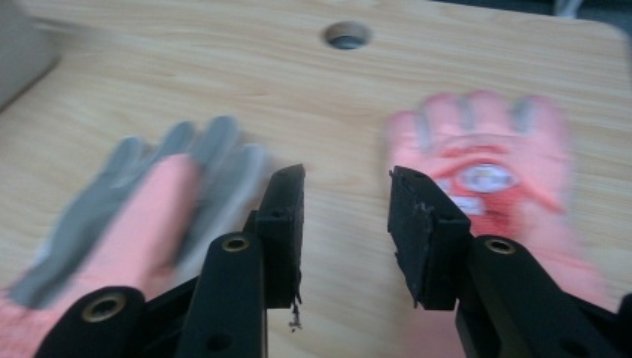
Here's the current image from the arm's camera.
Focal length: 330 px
Between pixel (427, 108) and the pink glove at pixel (492, 175), what's closest to the camera?
=> pink glove at pixel (492, 175)
Pixel (160, 148) nearer to the lens than pixel (203, 209)?
=> No.
distance camera pixel (620, 190)
Report lengths in cm.
=> 21.4
Taking pixel (187, 136) as the closer one, how much farther is pixel (407, 38)? Report lengths in cm.
=> 8.8
Need depth of pixel (125, 106) from the camera. Report lengths in cm.
=> 28.9
